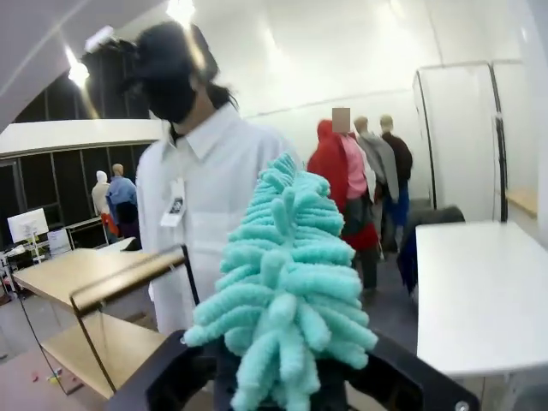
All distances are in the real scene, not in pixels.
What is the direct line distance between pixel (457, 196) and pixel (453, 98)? approximately 1.14 m
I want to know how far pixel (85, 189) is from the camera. approximately 5.94 m
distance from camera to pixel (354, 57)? approximately 4.52 m
